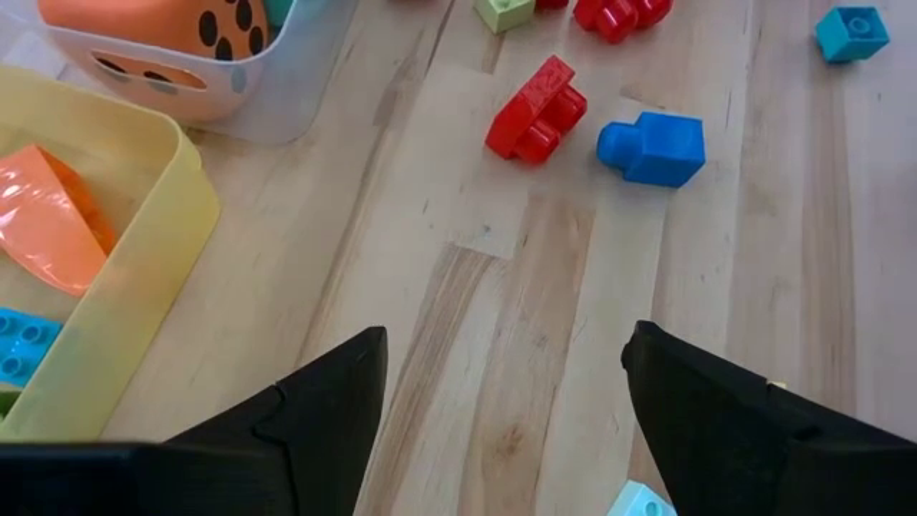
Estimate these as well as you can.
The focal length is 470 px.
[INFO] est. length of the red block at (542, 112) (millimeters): 60
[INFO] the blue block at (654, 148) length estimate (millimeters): 62
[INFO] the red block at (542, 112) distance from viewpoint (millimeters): 287
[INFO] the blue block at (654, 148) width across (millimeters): 41
